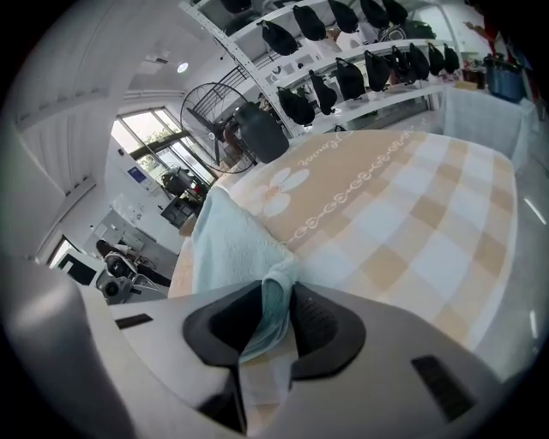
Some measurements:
Of the spot at [337, 285] and the spot at [312, 223], which lies nearer to the camera?
The spot at [337, 285]
Taking 1000 centimetres as the threshold, is the spot at [210, 178] beyond it from the camera? (yes/no)
No
From the camera, how far is the spot at [355, 250]? Write numbers in words.
Eleven centimetres
dist the spot at [372, 219] to the spot at [337, 285]? Write numbers in words.
Eight centimetres
Let me know the depth of the spot at [372, 219]. Write numbers in words.
Twelve centimetres
How far does the camera sit from the spot at [262, 147]? Write numbers in words.
Forty-three centimetres
Give the depth of the spot at [313, 145] relative to the camera. Write numbers in words.
Thirty-four centimetres
